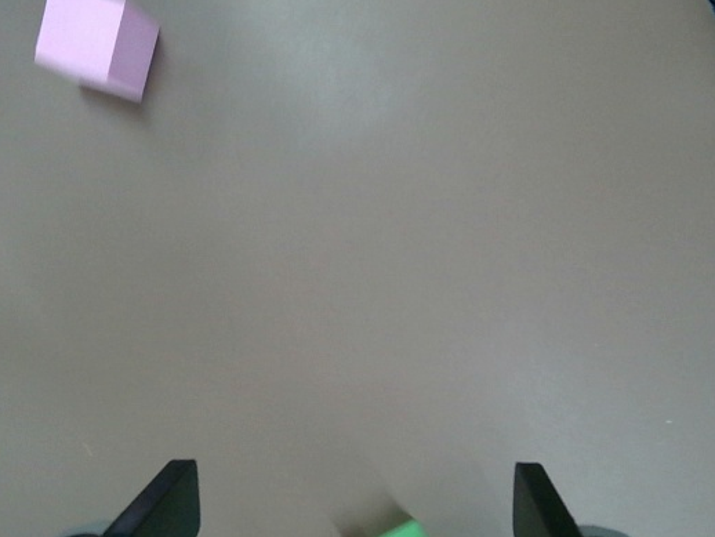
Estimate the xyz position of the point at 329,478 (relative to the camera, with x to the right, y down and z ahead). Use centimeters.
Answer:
(-2.6, 19.9, 50.0)

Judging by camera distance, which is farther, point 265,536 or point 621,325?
point 265,536

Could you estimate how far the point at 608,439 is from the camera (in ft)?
1.572

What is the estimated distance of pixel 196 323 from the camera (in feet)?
1.640

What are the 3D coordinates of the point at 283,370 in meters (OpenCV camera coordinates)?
(-0.068, 0.095, 0.497)

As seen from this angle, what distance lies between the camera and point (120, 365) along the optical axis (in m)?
0.507

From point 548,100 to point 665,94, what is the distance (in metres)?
0.103

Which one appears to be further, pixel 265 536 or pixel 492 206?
pixel 265 536

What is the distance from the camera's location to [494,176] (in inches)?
18.62

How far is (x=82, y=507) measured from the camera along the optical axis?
0.518 metres

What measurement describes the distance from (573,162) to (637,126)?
64 millimetres

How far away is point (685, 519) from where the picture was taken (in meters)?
0.478

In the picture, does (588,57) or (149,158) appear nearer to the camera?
(588,57)

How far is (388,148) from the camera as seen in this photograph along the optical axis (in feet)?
1.569

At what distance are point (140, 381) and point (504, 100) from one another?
1.378 ft

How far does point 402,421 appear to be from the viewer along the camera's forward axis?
49.1 cm

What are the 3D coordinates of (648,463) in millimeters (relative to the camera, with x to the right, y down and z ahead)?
(273, 183, 478)

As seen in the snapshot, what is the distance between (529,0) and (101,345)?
1.622 ft

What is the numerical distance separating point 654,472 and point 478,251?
269 millimetres

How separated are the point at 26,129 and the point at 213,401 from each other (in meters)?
0.297

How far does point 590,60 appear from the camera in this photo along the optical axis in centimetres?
46.2
